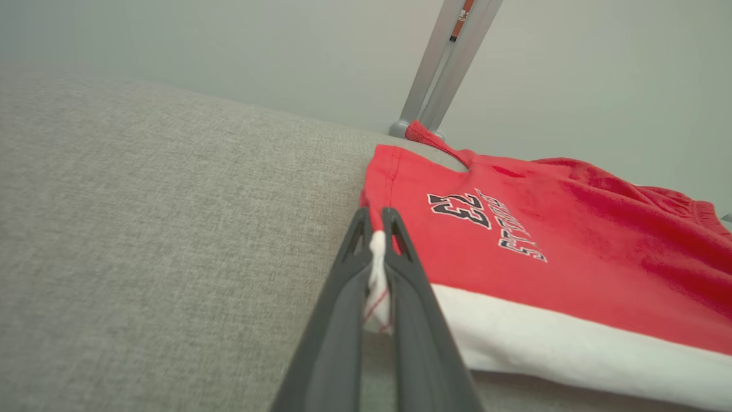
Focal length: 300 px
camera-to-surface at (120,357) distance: 95mm
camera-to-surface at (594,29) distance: 445mm
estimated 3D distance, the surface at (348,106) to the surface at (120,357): 502mm
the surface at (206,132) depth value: 189mm
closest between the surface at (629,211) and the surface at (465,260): The surface at (465,260)
